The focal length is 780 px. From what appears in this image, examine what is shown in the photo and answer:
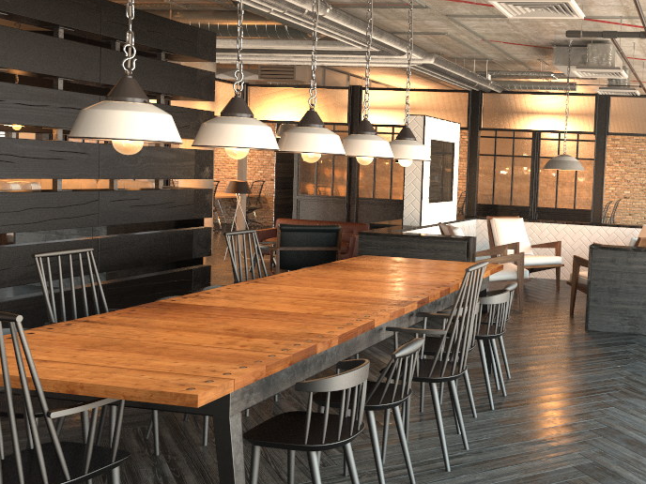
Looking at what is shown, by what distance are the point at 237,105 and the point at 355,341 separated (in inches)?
46.0

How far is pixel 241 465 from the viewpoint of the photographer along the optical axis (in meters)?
2.90

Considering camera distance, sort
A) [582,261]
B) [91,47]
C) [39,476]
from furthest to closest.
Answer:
[582,261] > [91,47] > [39,476]

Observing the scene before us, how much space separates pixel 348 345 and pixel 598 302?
427 cm

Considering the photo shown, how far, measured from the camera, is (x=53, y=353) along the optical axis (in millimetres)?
3195

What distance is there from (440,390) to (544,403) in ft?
2.22

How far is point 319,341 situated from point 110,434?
131cm

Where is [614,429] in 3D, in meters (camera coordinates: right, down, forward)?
(1.69, 1.12, 4.39)

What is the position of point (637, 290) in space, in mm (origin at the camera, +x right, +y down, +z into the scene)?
(2906, 475, 6958)

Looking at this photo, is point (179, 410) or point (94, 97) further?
point (94, 97)

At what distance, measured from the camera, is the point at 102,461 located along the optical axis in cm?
301

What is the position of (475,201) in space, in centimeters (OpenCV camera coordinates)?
(228, -62, 1188)

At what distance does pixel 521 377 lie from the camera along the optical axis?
560 centimetres

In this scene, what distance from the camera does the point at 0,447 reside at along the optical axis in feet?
10.1

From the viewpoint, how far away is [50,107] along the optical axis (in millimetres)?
6659

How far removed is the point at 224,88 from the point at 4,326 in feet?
24.0

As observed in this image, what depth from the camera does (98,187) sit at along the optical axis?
27.8ft

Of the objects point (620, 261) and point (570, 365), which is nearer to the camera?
point (570, 365)

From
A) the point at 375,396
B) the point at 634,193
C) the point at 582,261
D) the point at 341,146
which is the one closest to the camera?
the point at 375,396

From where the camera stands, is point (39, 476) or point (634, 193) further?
point (634, 193)

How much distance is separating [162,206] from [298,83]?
18.4 feet

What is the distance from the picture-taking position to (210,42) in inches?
326

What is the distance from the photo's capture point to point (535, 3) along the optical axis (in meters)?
5.32
